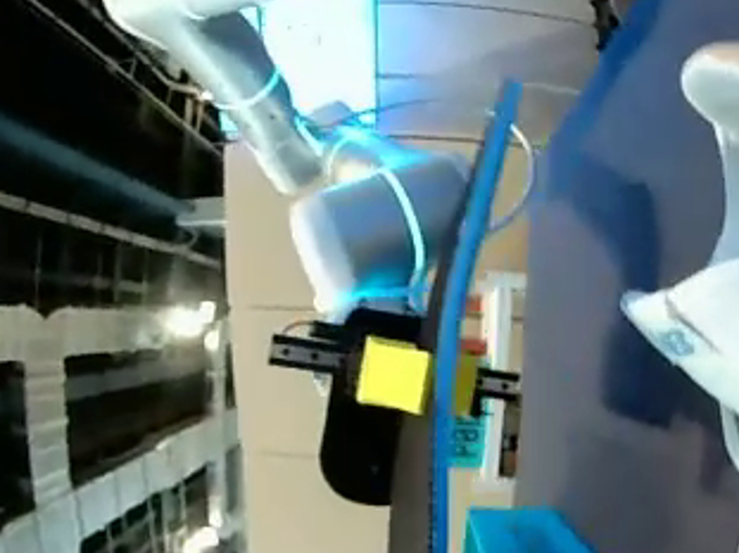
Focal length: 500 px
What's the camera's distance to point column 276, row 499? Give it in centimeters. Approximately 245.2 centimeters.
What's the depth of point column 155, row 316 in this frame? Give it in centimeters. Approximately 653.9 centimeters.
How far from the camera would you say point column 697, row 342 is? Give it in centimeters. Approximately 12.9 centimeters.
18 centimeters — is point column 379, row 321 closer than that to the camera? No.
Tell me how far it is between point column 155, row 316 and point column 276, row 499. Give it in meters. Approximately 4.823 meters.
